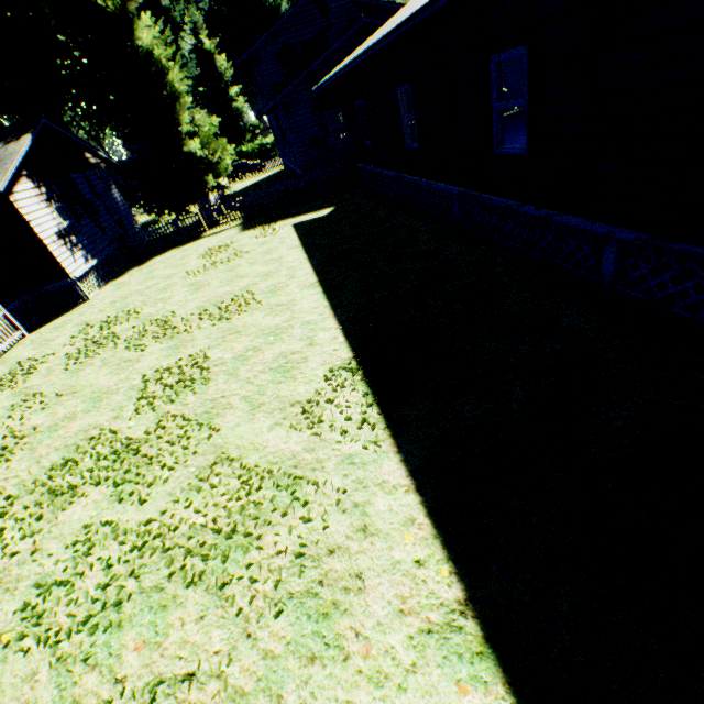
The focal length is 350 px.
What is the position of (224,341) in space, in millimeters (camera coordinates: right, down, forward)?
(-2958, -243, 8195)

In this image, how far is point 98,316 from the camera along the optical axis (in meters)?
12.6

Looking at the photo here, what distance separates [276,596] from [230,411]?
3193 millimetres

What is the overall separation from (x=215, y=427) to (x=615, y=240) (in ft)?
22.5

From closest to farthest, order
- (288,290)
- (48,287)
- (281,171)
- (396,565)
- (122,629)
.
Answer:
(396,565) < (122,629) < (288,290) < (48,287) < (281,171)

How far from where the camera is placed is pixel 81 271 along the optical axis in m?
14.7

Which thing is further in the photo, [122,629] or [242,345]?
[242,345]

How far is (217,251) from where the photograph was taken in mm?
15312

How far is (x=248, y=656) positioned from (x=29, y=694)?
2220 millimetres

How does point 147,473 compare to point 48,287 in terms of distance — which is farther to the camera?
point 48,287

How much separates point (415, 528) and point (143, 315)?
11079 mm

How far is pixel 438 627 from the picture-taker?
2.89 metres

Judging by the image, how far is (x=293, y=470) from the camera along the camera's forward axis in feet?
15.1

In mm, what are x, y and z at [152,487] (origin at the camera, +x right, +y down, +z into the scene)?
(-2816, 1916, 4965)

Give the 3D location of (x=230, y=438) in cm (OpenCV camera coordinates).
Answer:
(-188, 134, 545)

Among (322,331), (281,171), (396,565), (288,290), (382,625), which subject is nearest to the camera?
(382,625)

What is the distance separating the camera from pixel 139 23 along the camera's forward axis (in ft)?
56.5

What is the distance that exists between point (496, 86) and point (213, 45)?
59.8 meters

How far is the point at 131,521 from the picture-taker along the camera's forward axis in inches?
183

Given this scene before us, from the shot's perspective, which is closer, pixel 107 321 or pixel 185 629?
pixel 185 629

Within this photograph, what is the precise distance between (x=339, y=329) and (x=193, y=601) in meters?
4.89

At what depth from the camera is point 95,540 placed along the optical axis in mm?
4570

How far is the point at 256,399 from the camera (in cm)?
605
